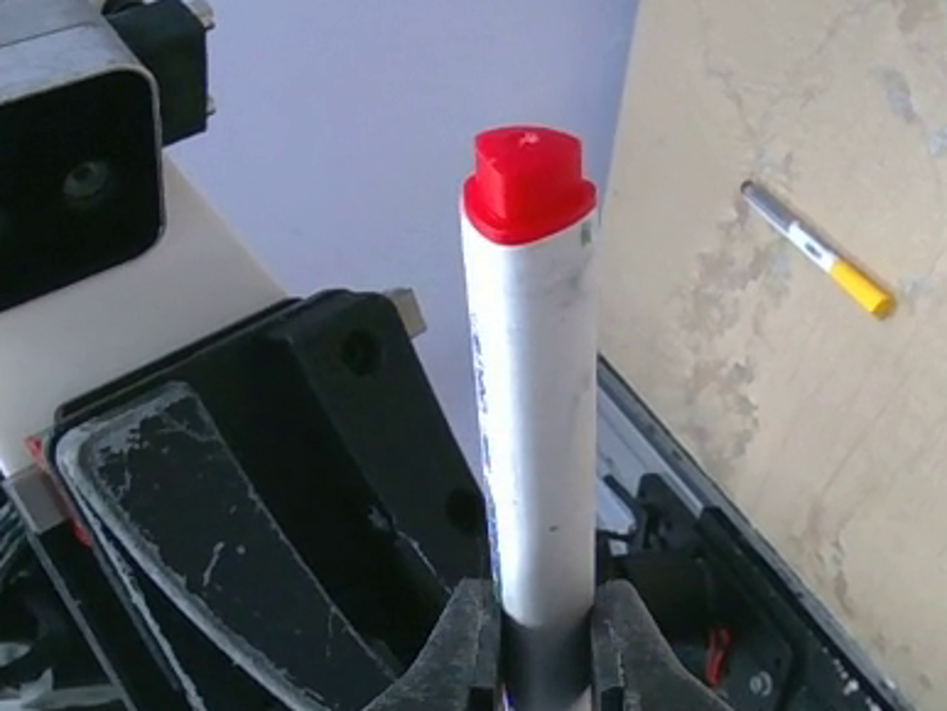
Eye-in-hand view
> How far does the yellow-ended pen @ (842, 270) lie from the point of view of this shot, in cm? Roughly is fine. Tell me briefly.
The distance from the camera to the yellow-ended pen @ (842, 270) is 53cm.
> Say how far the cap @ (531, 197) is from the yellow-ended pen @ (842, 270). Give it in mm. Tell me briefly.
Measured point to point, the cap @ (531, 197) and the yellow-ended pen @ (842, 270) are 464mm apart.
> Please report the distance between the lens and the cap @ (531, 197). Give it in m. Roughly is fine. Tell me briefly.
Looking through the camera, the cap @ (531, 197) is about 0.10m away.
